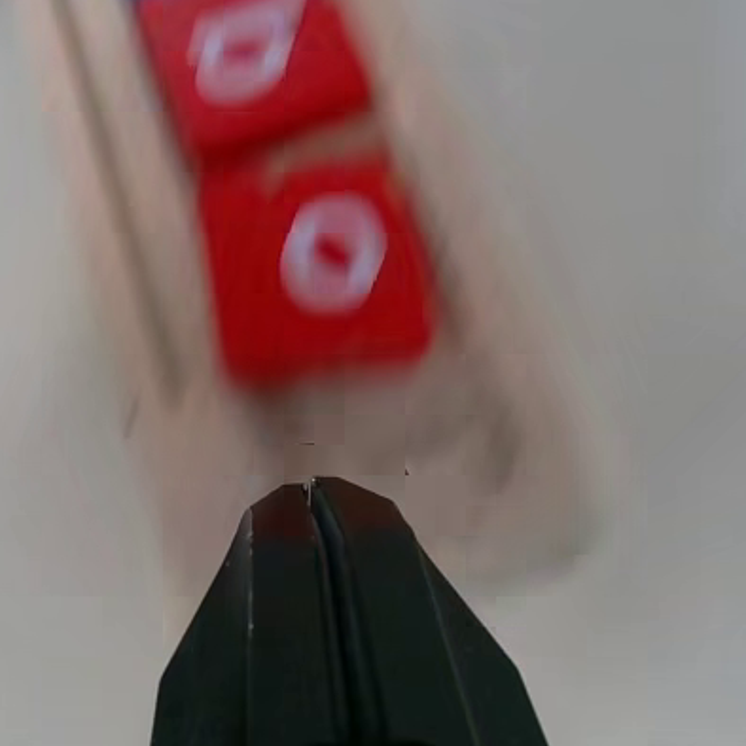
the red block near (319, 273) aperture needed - 33 millimetres
